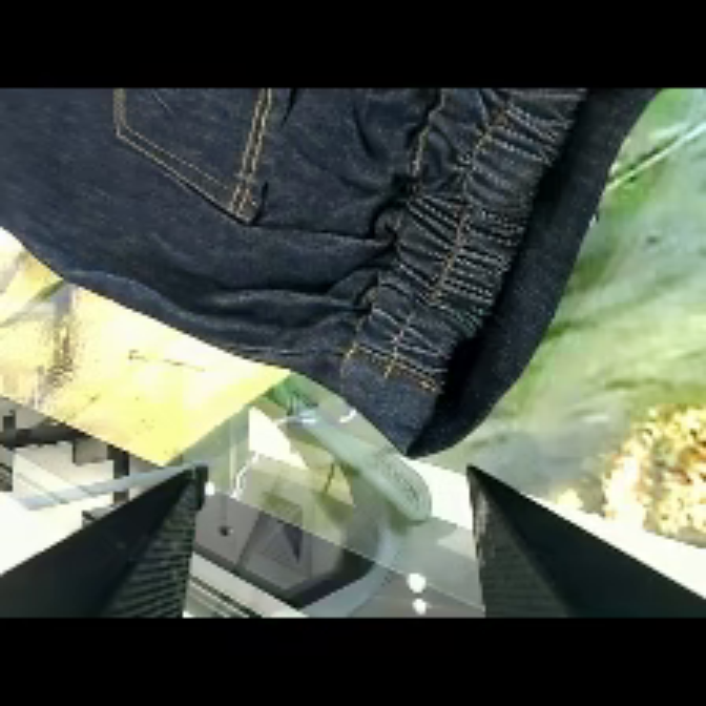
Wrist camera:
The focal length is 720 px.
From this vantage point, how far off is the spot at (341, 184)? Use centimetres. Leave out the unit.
27.3

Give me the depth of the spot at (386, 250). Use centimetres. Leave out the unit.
26.7

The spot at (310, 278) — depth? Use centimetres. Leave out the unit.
29.1

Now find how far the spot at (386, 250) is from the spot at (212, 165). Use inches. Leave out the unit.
3.8

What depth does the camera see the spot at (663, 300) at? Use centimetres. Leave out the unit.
25.1

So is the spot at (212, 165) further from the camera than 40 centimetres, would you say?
No

